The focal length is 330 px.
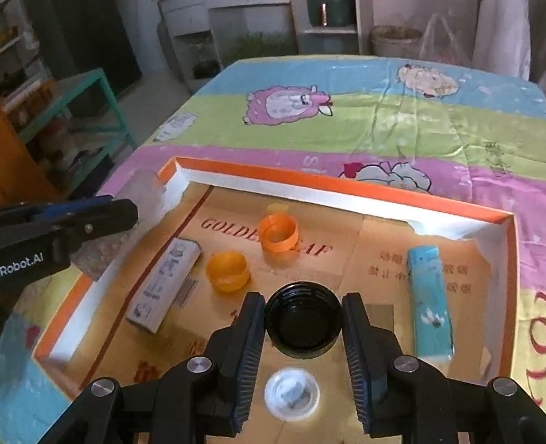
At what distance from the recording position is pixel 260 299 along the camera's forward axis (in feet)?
0.373

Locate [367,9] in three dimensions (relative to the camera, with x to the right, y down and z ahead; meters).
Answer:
(0.457, -1.089, 1.365)

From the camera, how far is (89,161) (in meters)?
1.521

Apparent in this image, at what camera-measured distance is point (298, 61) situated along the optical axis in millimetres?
501

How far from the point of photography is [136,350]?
8.31 inches

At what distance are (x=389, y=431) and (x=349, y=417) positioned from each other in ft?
0.380

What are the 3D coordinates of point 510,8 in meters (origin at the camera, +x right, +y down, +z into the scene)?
(0.829, -0.776, 0.749)

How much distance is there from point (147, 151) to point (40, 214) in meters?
0.242

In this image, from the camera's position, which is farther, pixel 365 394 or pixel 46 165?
pixel 46 165

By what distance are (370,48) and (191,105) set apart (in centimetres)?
139.8

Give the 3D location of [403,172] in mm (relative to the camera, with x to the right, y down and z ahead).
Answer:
(116, -45, 273)

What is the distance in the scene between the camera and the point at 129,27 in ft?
7.439

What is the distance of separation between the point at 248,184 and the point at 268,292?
10.6cm

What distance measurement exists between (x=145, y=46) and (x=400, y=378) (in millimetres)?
2997

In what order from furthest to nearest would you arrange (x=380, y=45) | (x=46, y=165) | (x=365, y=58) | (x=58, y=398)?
(x=46, y=165) > (x=380, y=45) > (x=365, y=58) > (x=58, y=398)

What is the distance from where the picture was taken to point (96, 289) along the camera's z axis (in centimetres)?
24.3

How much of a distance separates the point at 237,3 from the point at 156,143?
1436 millimetres

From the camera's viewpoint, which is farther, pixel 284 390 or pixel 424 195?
pixel 424 195

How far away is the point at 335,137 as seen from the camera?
0.329 meters

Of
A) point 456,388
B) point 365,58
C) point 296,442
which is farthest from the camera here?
point 365,58

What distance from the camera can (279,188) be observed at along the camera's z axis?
0.890 ft

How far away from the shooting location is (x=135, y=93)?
2320 mm

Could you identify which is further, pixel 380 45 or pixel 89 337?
pixel 380 45
